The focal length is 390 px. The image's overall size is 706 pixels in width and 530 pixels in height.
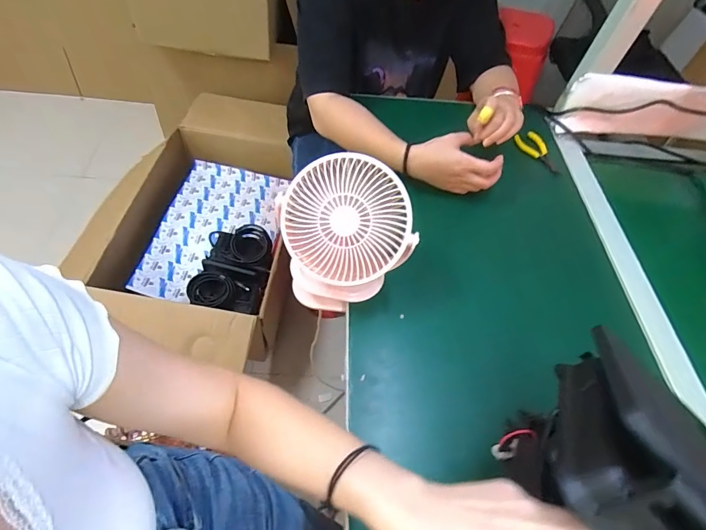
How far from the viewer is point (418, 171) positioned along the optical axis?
0.63m

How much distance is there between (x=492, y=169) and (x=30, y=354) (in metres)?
0.60

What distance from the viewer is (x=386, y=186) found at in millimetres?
460

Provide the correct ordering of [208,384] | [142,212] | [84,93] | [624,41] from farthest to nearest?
1. [84,93]
2. [142,212]
3. [624,41]
4. [208,384]

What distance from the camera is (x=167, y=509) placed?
406mm

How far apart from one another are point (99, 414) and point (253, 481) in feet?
0.97

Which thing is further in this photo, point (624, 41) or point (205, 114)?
point (205, 114)

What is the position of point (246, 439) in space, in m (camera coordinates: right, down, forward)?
(-0.098, 0.160, 0.348)

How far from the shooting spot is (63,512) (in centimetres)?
20.1

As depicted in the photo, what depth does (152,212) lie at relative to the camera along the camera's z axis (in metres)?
1.64

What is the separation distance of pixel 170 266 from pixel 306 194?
2.833ft

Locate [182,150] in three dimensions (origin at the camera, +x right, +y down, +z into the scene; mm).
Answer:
(-638, -424, 1446)

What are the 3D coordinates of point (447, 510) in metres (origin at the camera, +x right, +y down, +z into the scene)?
(0.062, 0.163, 0.260)

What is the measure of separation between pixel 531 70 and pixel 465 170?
1.10 meters

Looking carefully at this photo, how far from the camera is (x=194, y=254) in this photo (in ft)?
3.95

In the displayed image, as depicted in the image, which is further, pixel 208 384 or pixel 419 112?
pixel 419 112

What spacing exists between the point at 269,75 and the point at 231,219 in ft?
1.91

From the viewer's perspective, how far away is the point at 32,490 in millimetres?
186

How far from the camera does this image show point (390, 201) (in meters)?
0.46

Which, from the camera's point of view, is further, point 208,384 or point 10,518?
point 208,384

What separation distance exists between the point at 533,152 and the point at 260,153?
0.93m

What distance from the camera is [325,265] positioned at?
469 mm

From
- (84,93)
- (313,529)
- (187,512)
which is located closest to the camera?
(187,512)
